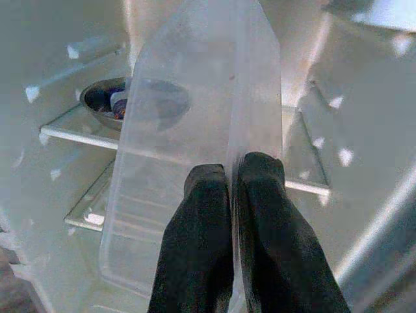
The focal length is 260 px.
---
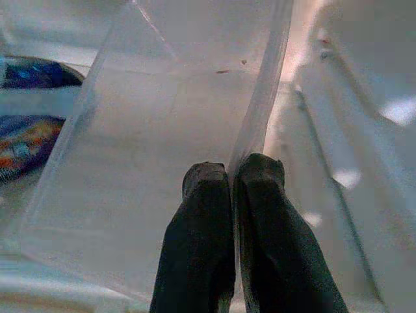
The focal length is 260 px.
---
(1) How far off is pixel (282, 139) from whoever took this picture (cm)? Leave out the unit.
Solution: 31.7
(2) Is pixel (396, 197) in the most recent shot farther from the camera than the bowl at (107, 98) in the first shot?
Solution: No
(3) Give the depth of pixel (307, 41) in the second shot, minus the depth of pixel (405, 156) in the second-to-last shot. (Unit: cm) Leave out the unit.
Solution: 8.7
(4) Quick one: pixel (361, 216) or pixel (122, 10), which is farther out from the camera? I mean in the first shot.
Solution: pixel (122, 10)
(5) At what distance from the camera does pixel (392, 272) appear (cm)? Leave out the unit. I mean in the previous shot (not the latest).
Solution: 19.7
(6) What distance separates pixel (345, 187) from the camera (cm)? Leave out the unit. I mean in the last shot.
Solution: 20.4
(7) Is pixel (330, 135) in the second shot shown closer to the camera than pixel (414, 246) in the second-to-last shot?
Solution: No
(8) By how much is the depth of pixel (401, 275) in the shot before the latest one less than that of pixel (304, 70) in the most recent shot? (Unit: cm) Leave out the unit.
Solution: 9.8
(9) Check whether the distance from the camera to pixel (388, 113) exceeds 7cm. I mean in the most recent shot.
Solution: Yes
